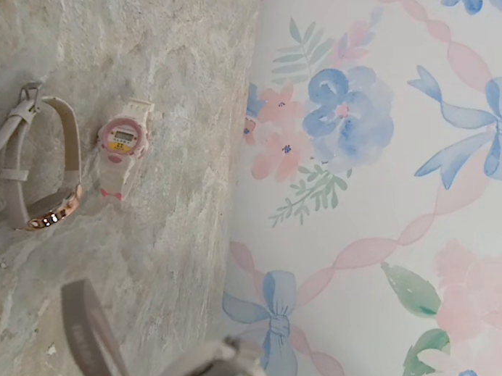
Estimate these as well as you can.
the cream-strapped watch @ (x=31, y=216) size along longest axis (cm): 6.5
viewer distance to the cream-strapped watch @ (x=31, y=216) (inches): 9.7
